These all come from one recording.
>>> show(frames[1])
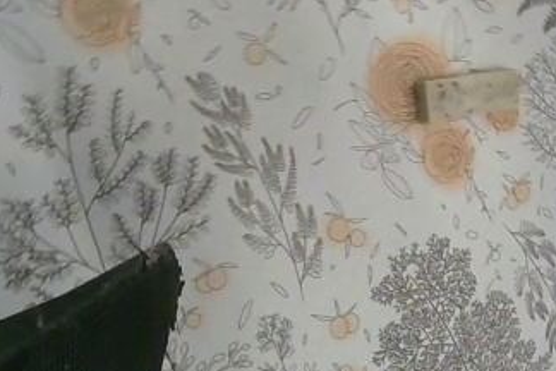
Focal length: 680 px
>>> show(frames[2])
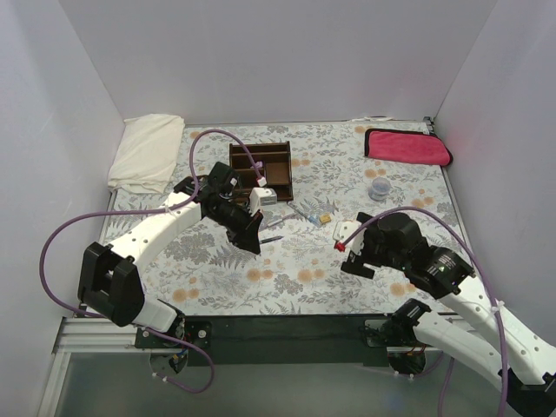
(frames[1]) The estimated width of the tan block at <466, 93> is 2 centimeters.
